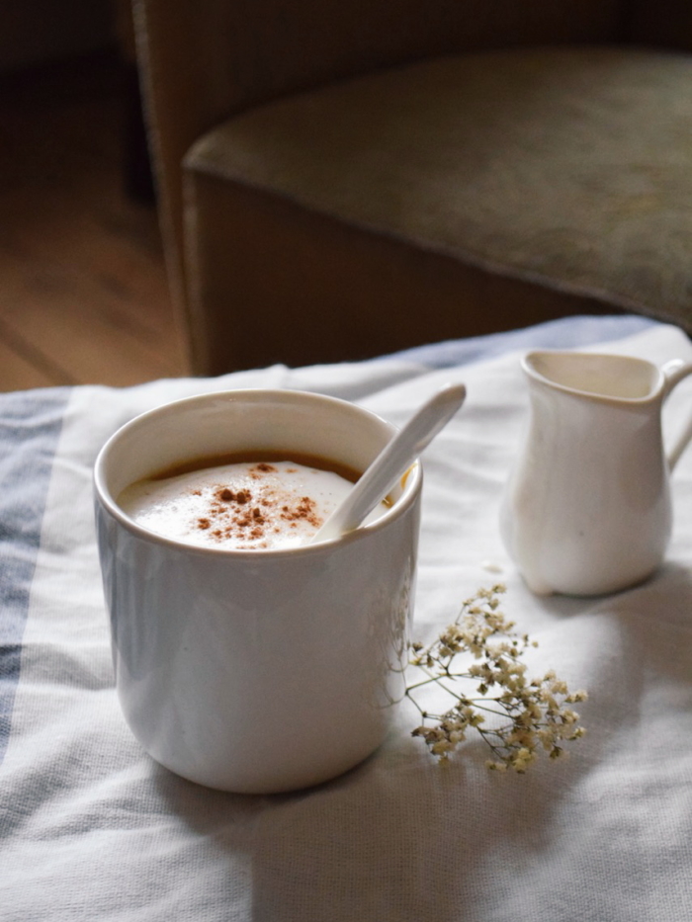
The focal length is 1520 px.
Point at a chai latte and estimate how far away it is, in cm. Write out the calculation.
Position in the image: (242, 501)
Edge pixels: (122, 507), (385, 503)
Apparent span = √((385 − 122)² + (507 − 503)²) = 263 px
Physical span ≈ 7.1 cm
Distance from the camera = focal length × physical span / apparent span = 1520 × 7.1 / 263 = 41.0 cm
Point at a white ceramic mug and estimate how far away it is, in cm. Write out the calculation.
Position in the image: (257, 613)
Edge pixels: (236, 393), (275, 791)
Apparent span = √((275 − 236)² + (791 − 393)²) = 400 px
Physical span ≈ 10.1 cm
Distance from the camera = focal length × physical span / apparent span = 1520 × 10.1 / 400 = 38.4 cm
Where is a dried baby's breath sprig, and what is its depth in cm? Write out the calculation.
Position in the image: (495, 690)
Edge pixels: (444, 630), (551, 757)
Apparent span = √((551 − 444)² + (757 − 630)²) = 166 px
Physical span ≈ 4.5 cm
Distance from the camera = focal length × physical span / apparent span = 1520 × 4.5 / 166 = 41.2 cm
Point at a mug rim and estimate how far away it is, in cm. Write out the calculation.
Position in the image: (247, 553)
Edge pixels: (93, 473), (422, 482)
Apparent span = √((422 − 93)² + (482 − 473)²) = 329 px
Physical span ≈ 8.2 cm
Distance from the camera = focal length × physical span / apparent span = 1520 × 8.2 / 329 = 37.9 cm
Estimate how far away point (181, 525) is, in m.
0.395
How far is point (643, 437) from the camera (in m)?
0.469
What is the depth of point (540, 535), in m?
0.479
